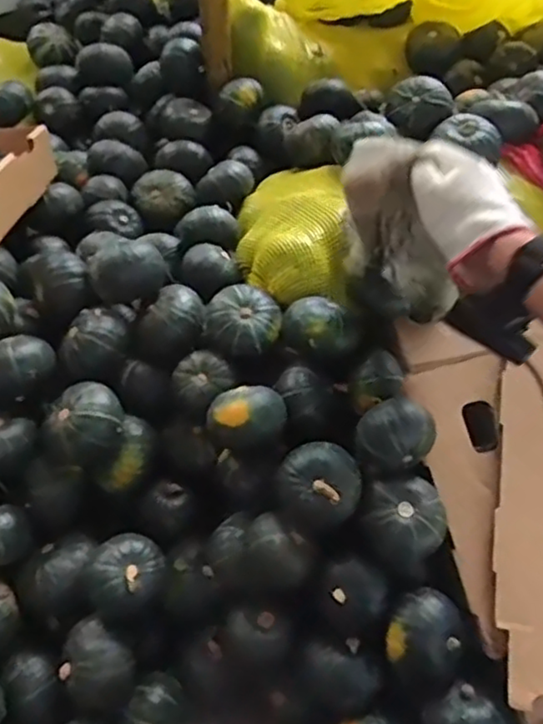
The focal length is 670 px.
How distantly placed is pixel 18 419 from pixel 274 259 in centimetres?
32.2

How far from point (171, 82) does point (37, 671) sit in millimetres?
838

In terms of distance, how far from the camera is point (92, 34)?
1.202 m

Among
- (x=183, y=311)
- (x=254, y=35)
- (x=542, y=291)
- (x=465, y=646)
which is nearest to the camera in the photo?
(x=542, y=291)

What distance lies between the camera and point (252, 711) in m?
0.711

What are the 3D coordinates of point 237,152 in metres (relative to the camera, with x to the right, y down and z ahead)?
(-0.052, -0.318, 0.994)

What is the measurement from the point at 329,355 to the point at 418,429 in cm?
12.4

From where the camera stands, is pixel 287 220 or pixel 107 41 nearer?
pixel 287 220

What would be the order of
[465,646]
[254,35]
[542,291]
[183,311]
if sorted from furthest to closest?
[254,35]
[183,311]
[465,646]
[542,291]

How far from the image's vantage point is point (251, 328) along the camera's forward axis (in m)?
0.717

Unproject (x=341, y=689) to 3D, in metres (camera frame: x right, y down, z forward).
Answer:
(0.067, 0.310, 0.645)

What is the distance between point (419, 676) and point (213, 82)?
0.869 meters

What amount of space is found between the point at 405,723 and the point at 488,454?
0.270m

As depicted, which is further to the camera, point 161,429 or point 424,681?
point 161,429

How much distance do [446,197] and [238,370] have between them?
11.76 inches

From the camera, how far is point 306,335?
704 mm

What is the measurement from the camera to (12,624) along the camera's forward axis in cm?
69.1

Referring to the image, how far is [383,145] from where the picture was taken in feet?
1.914

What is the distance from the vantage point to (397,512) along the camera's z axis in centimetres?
64.2

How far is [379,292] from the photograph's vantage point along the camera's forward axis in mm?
738

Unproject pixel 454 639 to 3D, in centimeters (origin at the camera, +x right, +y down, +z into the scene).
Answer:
(16.8, 25.4, 61.9)

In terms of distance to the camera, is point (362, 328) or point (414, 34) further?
point (414, 34)

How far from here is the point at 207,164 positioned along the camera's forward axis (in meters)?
0.995
